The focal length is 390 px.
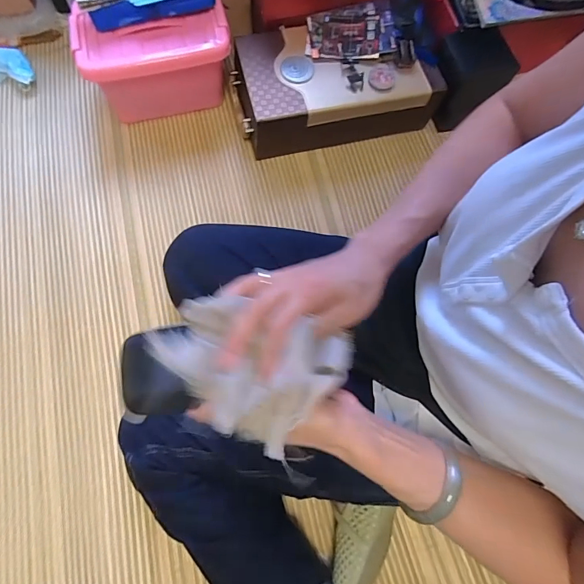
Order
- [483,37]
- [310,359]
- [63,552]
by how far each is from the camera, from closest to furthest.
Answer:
1. [310,359]
2. [63,552]
3. [483,37]

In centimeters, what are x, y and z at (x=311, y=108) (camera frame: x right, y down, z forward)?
(3.1, -31.2, 63.3)

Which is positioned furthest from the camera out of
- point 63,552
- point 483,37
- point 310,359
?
point 483,37

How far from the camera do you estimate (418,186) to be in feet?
1.25

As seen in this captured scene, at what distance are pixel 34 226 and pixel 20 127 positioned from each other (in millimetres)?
213

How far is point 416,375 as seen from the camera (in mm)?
452

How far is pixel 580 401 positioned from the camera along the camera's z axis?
0.23 metres

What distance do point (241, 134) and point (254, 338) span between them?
1.776 feet

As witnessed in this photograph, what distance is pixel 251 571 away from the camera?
1.712 ft

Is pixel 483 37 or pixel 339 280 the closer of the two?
pixel 339 280

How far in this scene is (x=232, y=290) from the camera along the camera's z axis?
0.33 meters

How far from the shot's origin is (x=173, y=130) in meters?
0.71

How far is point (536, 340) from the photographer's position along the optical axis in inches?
9.76

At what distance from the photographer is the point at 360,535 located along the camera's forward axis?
559mm

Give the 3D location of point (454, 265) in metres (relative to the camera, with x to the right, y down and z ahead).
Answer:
(0.136, -0.025, 0.340)

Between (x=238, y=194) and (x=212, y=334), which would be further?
(x=238, y=194)

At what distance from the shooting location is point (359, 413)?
0.33 metres

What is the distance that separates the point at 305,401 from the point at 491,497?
0.19 meters

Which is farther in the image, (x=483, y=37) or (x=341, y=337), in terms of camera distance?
(x=483, y=37)

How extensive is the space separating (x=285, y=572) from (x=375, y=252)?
429mm

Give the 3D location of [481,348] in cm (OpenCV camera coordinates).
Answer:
(13.3, 3.8, 29.2)

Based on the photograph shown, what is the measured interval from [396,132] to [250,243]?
413 mm

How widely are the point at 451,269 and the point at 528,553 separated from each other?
227 millimetres
